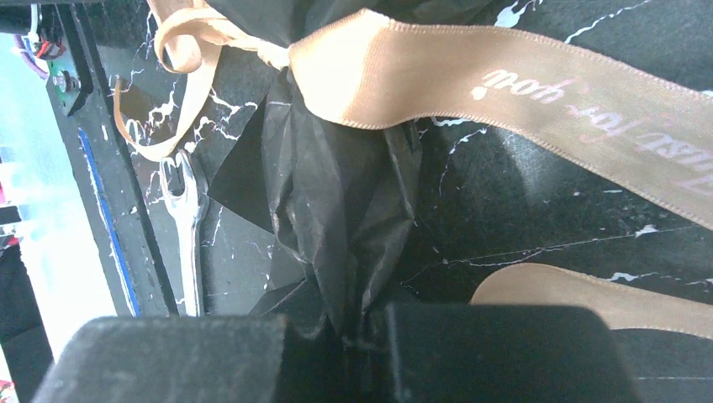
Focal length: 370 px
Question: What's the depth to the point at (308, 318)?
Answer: approx. 0.073 m

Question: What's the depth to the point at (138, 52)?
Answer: approx. 0.246 m

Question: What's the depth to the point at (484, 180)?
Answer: approx. 0.117 m

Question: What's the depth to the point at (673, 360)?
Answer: approx. 0.095 m

